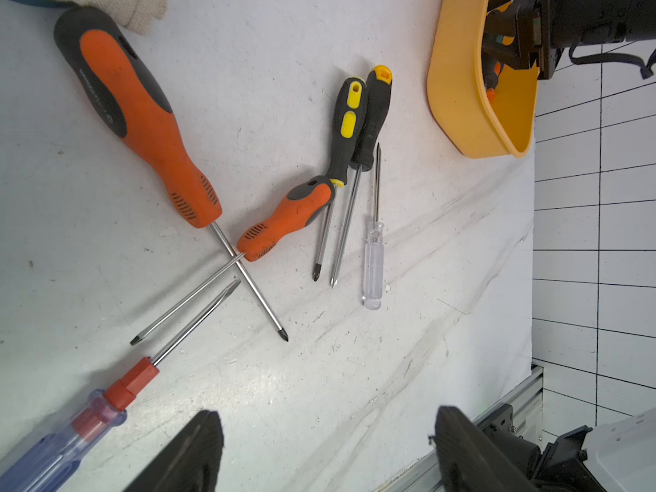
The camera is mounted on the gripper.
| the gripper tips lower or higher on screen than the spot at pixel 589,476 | higher |
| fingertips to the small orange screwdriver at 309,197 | left 0 inches, up 1 inch, forward 5 inches |
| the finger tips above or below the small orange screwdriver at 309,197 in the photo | below |
